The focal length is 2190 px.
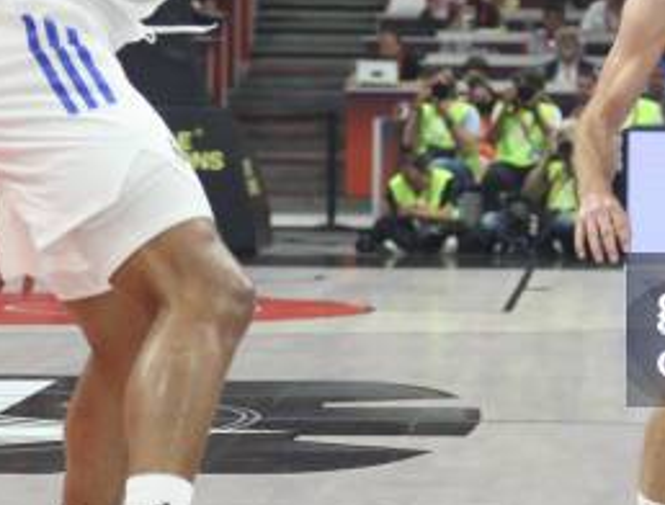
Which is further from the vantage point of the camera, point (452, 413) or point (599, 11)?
point (599, 11)

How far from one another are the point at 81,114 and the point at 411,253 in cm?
1178

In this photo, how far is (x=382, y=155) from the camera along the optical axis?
58.5ft

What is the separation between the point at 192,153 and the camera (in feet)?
45.3

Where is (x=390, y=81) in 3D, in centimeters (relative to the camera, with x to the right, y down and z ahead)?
(50, -148, 1897)

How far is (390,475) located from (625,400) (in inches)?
75.9

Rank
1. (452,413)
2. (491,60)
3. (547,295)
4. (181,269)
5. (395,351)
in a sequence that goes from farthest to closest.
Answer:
(491,60)
(547,295)
(395,351)
(452,413)
(181,269)

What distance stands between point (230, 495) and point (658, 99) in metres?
10.5

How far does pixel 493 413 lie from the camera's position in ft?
26.2

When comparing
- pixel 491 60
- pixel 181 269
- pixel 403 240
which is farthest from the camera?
pixel 491 60

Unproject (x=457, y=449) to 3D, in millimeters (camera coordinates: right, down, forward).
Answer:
(407, 641, 7161)

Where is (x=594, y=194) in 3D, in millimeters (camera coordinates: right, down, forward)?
(573, -126, 4785)

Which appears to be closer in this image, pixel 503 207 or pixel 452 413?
pixel 452 413

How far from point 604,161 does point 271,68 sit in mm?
17487

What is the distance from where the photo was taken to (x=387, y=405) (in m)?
8.17

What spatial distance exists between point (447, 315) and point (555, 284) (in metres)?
2.10

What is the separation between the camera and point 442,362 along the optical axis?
9.47 meters

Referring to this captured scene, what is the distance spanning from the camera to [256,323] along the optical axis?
35.6 feet

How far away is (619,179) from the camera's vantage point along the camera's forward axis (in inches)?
584

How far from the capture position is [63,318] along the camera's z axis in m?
11.2

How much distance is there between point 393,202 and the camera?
15825mm

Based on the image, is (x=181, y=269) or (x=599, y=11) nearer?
(x=181, y=269)

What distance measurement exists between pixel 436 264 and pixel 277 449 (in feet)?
25.5
